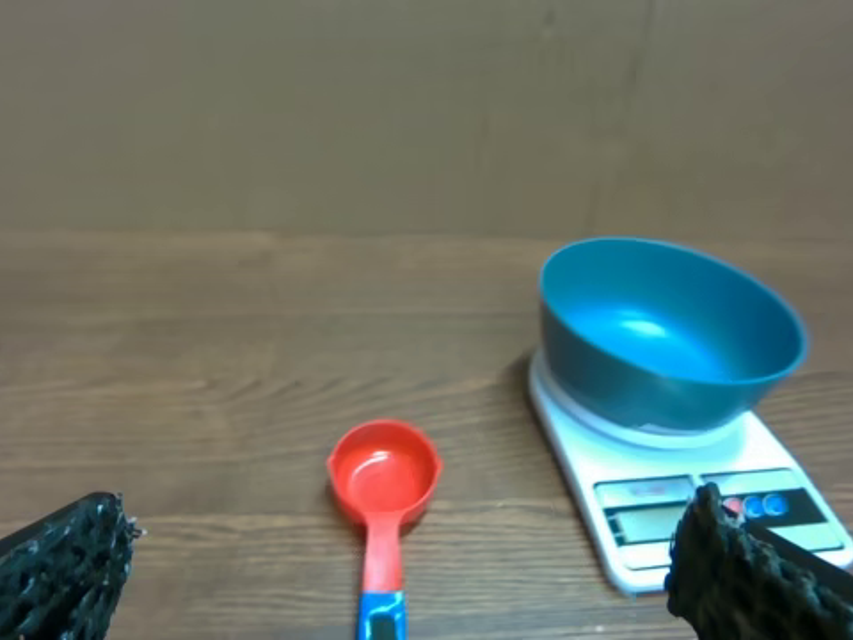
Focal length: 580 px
If this photo were cut into a left photo and a right photo, which one, right or left, would the white scale @ (635, 470) mostly fit into? Answer: right
If this photo were printed as a transparency, would the white scale @ (635, 470) appear on the right or left when viewed face-down? Answer: left
